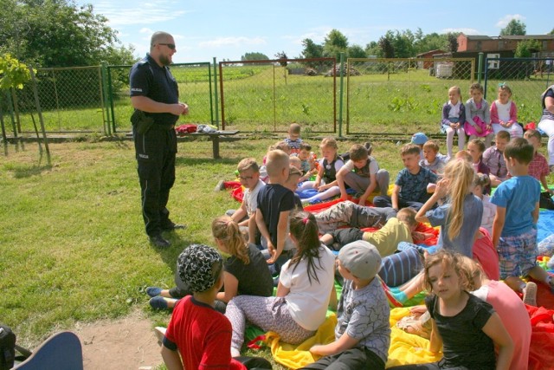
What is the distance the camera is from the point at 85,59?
2456cm

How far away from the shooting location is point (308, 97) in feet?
59.9

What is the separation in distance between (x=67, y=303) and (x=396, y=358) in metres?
2.73

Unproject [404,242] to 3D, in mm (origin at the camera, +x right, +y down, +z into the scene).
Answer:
(1228, 550, 4535)

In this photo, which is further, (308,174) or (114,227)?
(308,174)

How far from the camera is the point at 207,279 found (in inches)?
85.8

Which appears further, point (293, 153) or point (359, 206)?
point (293, 153)

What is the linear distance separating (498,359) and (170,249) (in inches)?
135

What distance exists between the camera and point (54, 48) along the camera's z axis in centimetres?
2347

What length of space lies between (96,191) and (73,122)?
30.0 ft

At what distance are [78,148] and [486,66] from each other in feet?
31.5

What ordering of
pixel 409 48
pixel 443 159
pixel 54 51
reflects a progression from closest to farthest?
pixel 443 159 → pixel 54 51 → pixel 409 48

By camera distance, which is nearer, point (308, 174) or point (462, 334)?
point (462, 334)

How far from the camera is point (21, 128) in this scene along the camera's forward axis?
46.9ft

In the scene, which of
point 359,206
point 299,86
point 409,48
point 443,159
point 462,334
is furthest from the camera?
point 409,48

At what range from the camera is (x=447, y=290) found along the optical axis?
259cm

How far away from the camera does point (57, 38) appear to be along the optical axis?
2356cm

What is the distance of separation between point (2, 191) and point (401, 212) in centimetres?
637

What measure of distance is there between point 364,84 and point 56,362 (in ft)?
71.4

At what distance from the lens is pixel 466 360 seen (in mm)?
2674

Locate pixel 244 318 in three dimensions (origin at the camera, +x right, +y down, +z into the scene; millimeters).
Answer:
(-239, 982, 3473)

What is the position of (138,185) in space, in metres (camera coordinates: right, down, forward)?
(-2.31, 0.00, 7.85)

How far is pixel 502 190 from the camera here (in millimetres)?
3938
